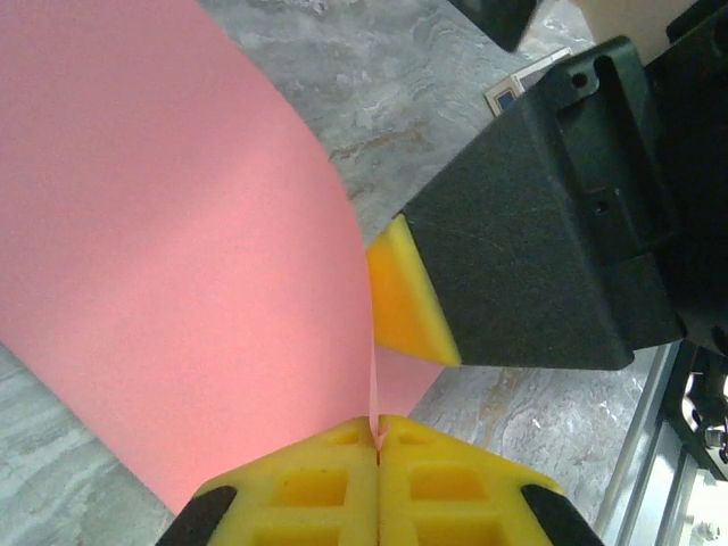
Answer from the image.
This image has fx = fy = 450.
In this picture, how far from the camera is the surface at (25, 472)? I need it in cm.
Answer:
approximately 11 cm
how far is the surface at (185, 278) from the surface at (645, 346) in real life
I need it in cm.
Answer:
approximately 12 cm
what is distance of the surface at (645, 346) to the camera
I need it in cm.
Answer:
approximately 10 cm
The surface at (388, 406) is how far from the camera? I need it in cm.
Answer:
approximately 16 cm
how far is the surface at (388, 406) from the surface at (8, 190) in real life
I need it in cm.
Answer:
approximately 13 cm
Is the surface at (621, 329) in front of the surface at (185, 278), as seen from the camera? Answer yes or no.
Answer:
yes
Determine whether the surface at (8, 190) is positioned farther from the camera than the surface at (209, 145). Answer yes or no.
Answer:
no
